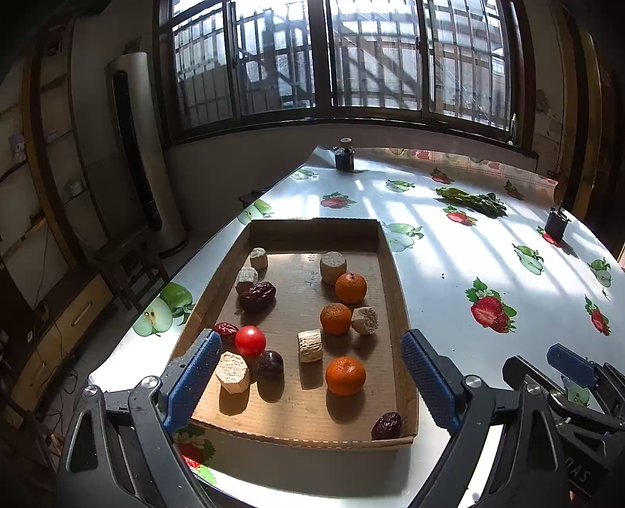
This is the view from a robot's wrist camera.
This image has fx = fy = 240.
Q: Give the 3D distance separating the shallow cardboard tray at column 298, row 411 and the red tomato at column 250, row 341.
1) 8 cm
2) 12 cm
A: 1
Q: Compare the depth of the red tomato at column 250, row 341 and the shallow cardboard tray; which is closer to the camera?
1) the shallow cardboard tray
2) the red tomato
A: 1
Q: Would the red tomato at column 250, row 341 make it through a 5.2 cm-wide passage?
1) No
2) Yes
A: 2
